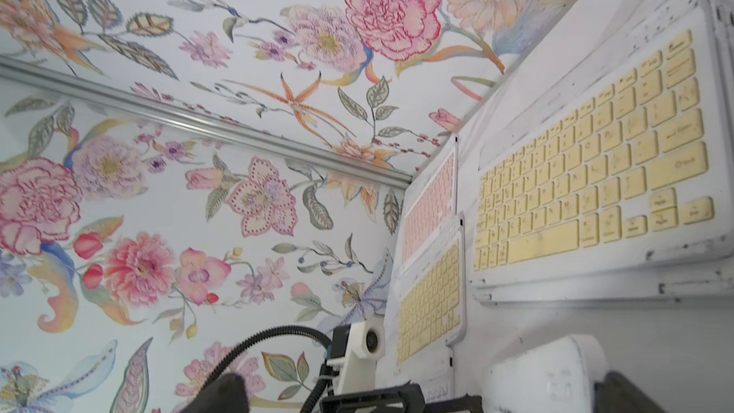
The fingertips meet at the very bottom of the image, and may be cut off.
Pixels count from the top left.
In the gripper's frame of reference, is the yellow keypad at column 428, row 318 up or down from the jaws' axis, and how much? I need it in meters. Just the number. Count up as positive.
-0.274
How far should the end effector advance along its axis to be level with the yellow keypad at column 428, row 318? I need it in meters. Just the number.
0.306
